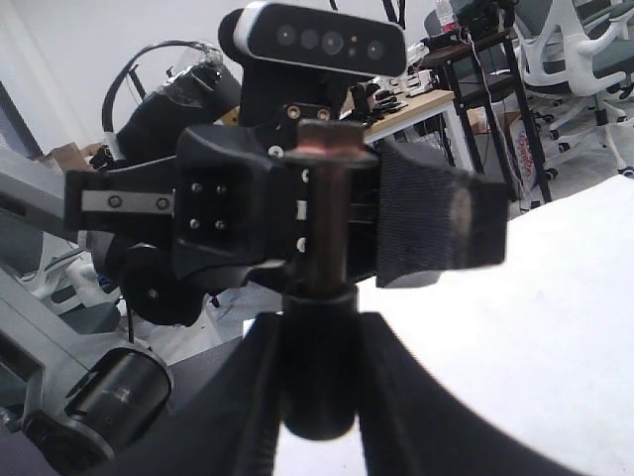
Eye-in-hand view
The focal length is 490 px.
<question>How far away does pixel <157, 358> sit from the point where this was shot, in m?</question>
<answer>Around 0.42 metres.</answer>
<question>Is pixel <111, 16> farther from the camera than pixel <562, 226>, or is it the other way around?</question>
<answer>Pixel <111, 16>.</answer>
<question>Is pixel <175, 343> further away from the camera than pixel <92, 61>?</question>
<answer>No.</answer>
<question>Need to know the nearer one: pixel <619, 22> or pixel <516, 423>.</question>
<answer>Pixel <516, 423>.</answer>
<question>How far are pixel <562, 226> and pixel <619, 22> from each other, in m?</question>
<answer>Around 1.77 metres.</answer>
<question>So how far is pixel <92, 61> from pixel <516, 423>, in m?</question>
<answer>Around 3.90 metres.</answer>
